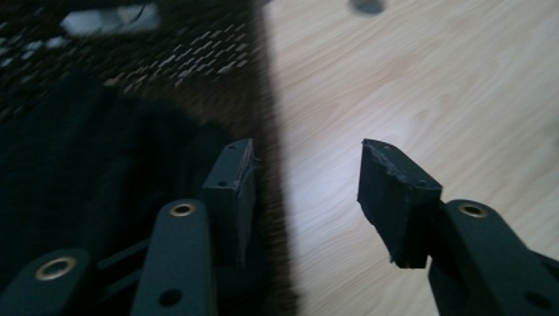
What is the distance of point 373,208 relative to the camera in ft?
0.311

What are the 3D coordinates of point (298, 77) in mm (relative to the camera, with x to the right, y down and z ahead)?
(21, -92, 324)

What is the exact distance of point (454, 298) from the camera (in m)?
0.064

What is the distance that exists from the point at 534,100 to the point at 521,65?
0.051 m

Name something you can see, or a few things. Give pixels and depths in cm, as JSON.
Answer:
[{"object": "dark cloth", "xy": [99, 163], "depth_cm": 24.8}]

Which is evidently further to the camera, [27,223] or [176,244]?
[27,223]

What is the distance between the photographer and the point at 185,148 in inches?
10.49

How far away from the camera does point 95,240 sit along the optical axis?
0.711 ft

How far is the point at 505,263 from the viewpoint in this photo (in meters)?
0.054

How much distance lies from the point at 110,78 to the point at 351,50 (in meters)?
0.268

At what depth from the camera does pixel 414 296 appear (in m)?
0.218

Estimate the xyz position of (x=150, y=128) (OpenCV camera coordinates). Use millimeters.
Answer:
(-121, -28, 269)

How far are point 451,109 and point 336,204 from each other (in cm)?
16.5

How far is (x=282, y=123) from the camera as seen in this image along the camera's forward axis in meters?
0.296

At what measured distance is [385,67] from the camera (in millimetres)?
327

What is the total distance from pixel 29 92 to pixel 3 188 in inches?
3.87

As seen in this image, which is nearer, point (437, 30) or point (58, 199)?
point (58, 199)

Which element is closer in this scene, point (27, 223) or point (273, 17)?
point (27, 223)
